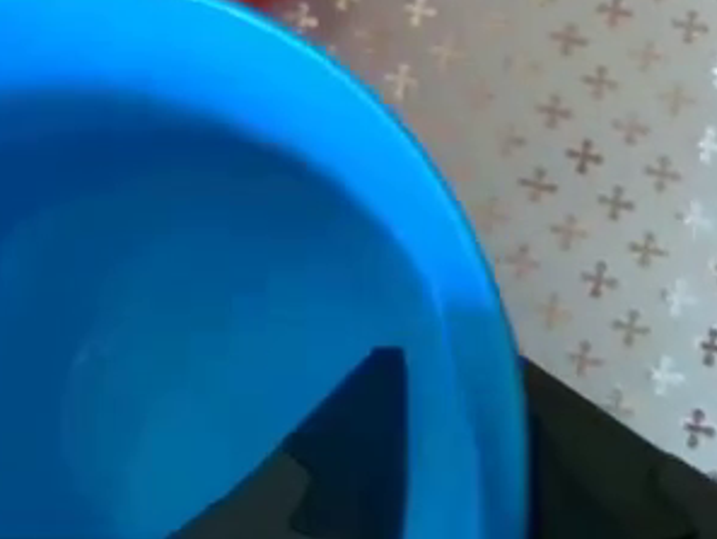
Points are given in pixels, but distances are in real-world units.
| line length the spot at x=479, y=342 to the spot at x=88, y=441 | 8 cm |
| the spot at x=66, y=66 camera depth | 10 cm |
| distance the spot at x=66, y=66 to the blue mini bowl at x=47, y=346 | 5 cm |
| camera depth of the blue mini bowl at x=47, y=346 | 13 cm |
